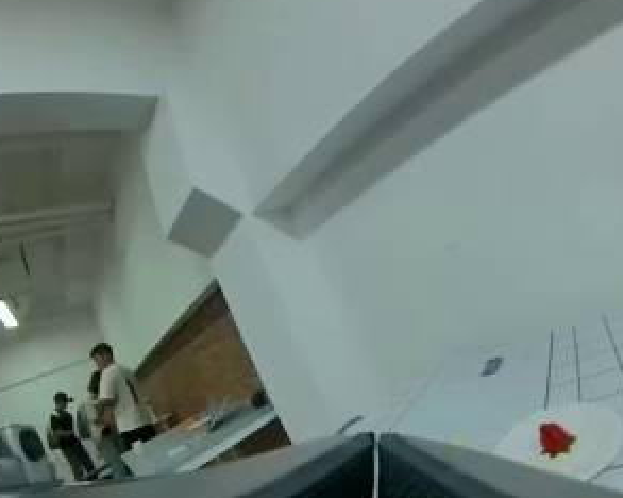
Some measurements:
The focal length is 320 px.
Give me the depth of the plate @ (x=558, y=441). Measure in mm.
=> ~241 millimetres.
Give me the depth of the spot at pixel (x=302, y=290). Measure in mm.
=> ~1090 millimetres.
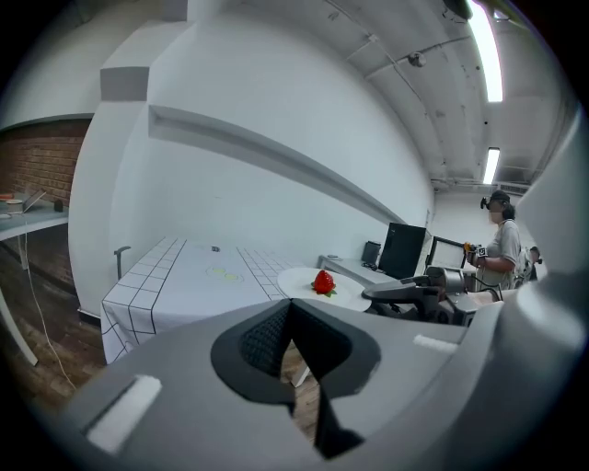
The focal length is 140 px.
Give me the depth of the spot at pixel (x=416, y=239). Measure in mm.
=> ~912 millimetres.
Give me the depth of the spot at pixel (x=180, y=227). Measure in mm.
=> ~548 millimetres.
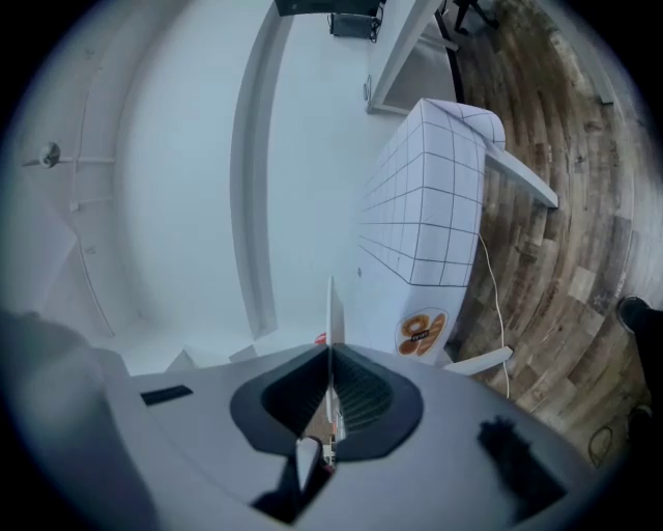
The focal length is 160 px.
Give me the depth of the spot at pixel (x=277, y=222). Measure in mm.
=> ~629 millimetres.
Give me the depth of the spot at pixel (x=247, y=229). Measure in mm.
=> ~613 millimetres.
